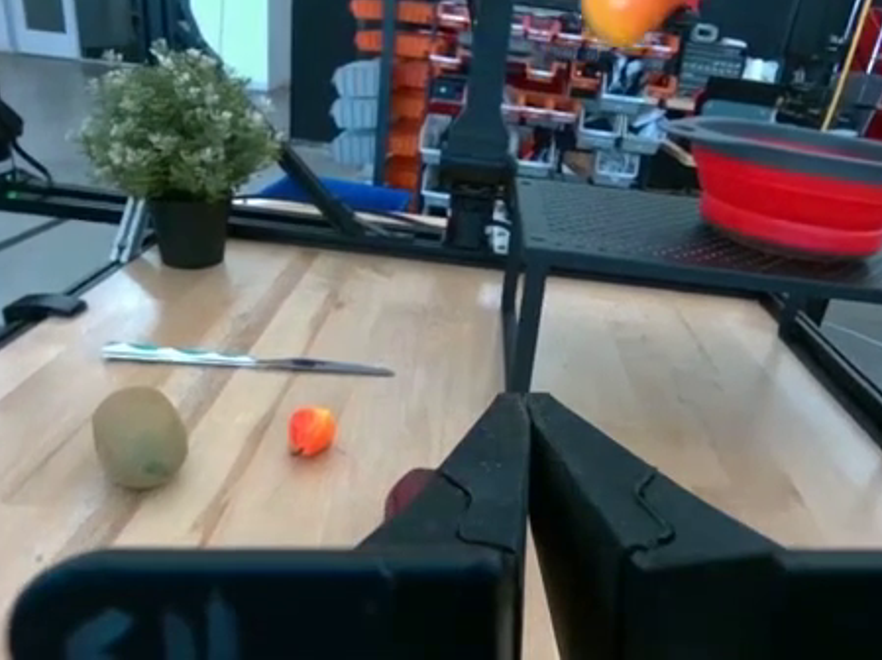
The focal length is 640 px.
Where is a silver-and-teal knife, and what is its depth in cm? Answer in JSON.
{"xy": [116, 352], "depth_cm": 50.0}
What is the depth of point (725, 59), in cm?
375.2
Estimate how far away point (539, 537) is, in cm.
8.9
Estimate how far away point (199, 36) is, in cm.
68.4
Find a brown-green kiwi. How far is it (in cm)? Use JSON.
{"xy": [138, 431], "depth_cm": 36.1}
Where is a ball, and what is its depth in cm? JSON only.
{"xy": [313, 425], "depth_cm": 41.8}
